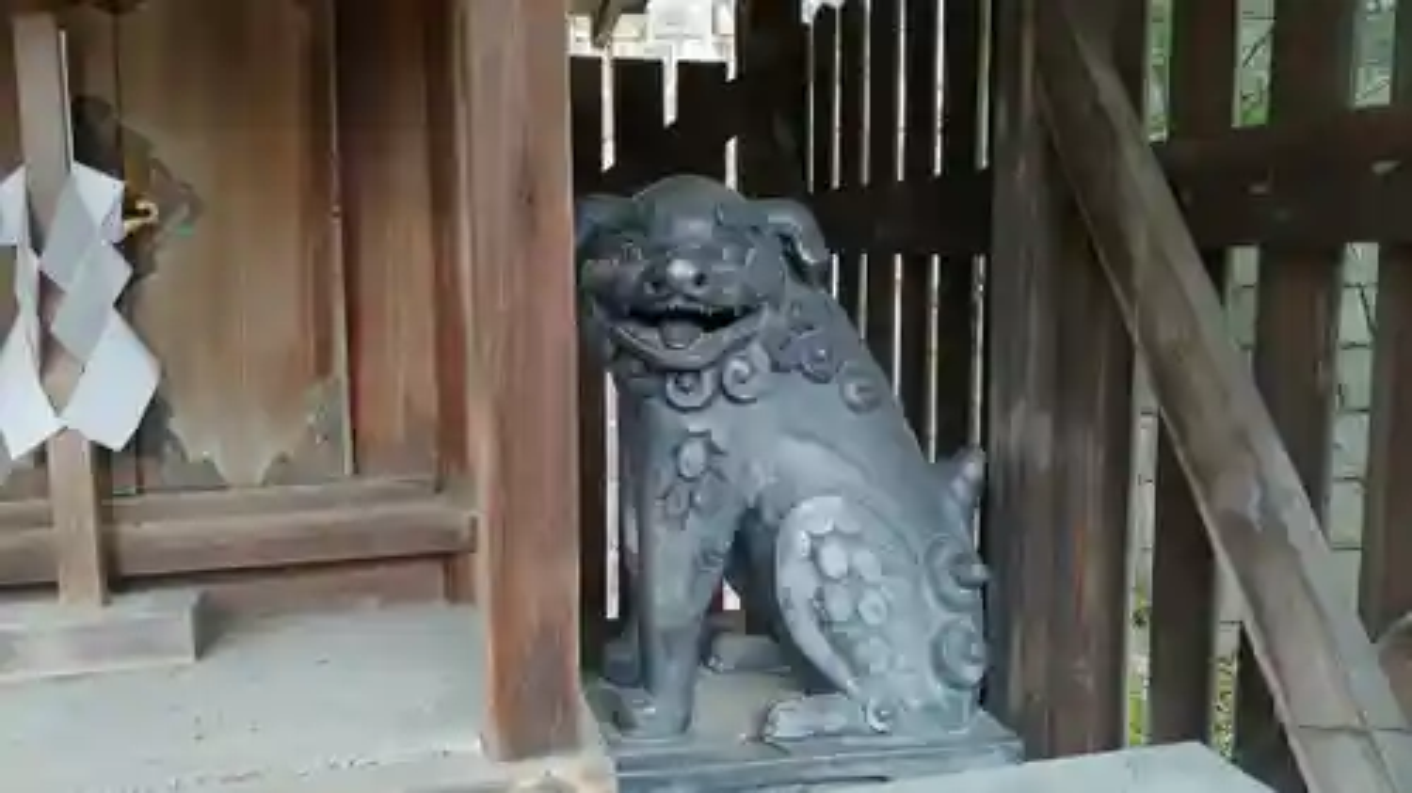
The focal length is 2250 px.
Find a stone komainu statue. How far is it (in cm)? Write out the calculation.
Pixel: (769, 472)
Endpoints: (645, 190), (888, 732)
Size in pixels = sqrt((888 - 645)^2 + (732 - 190)^2) = 594 px
Real size ≈ 60.0 cm
Distance from the camera = focal length * real size / size in pixels = 2250 * 60.0 / 594 = 227.3 cm
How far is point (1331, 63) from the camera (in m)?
1.97
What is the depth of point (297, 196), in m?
2.34
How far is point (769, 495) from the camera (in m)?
2.27
